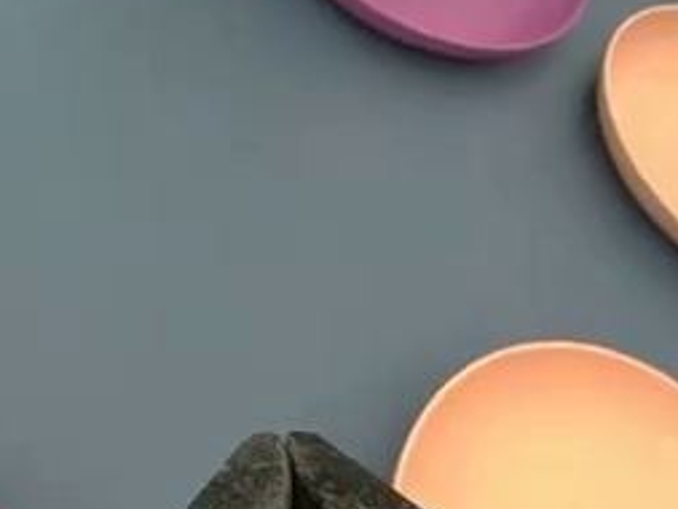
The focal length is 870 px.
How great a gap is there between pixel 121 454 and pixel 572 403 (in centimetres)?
19.6

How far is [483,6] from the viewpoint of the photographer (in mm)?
514

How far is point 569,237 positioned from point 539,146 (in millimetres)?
56

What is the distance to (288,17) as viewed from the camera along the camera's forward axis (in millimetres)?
454

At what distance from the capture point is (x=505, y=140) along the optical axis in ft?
1.536

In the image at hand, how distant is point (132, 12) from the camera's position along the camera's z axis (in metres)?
0.416

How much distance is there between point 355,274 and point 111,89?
0.137 meters

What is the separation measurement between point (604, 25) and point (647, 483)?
0.962ft

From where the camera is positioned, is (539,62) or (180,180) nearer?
(180,180)

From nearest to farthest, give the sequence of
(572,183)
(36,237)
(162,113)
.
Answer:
(36,237)
(162,113)
(572,183)

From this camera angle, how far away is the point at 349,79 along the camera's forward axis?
0.448 m

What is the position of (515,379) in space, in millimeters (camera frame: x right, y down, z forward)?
(72, 53, 374)

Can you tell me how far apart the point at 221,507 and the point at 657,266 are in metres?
0.422

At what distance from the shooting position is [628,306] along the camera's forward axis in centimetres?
44.2

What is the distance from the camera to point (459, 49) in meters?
0.466

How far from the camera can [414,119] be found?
1.479 ft

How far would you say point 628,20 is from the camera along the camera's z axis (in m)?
0.526

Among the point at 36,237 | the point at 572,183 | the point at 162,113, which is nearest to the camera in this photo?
the point at 36,237

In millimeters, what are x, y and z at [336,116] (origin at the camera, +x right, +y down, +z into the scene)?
(-3, -66, 431)

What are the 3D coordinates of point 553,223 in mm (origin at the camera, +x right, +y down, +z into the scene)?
(104, -14, 452)

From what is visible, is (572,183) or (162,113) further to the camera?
(572,183)

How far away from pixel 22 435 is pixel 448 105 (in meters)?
0.278
